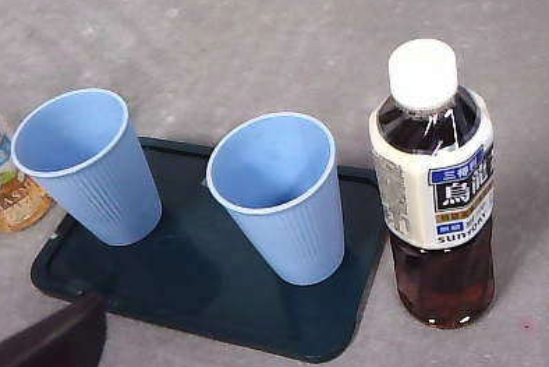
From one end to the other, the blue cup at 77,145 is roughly 122 mm.
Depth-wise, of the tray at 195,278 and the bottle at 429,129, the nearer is the bottle.
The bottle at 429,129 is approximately 58 mm in width.
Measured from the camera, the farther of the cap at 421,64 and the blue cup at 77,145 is the blue cup.
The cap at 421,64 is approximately 30 mm in width.
